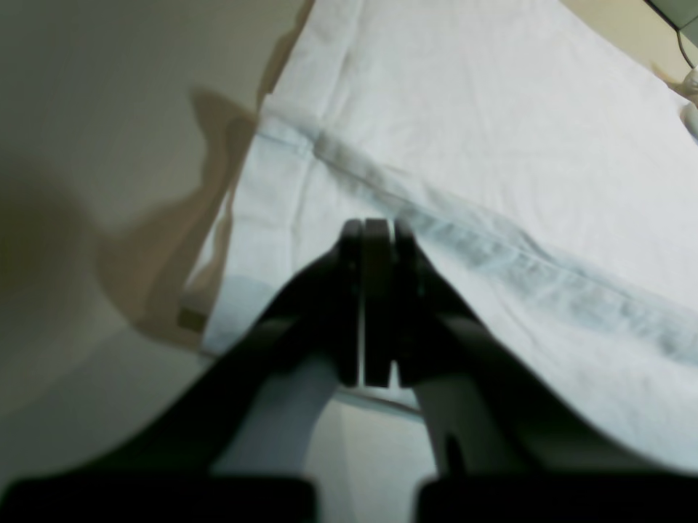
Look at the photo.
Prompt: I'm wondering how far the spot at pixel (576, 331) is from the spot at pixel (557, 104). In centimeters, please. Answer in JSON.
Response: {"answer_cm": 18.8}

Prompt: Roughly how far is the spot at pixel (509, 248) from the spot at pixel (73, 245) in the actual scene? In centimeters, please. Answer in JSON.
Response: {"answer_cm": 20.8}

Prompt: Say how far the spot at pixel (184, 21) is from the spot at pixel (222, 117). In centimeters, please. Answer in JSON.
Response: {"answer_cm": 5.5}

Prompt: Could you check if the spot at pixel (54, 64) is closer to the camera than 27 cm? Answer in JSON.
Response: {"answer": true}

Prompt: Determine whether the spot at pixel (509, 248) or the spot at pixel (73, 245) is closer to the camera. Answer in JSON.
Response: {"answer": "spot at pixel (73, 245)"}

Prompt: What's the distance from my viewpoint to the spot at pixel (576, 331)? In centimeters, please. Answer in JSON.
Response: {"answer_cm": 23.2}

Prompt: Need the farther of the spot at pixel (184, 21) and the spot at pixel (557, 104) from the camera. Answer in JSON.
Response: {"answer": "spot at pixel (557, 104)"}

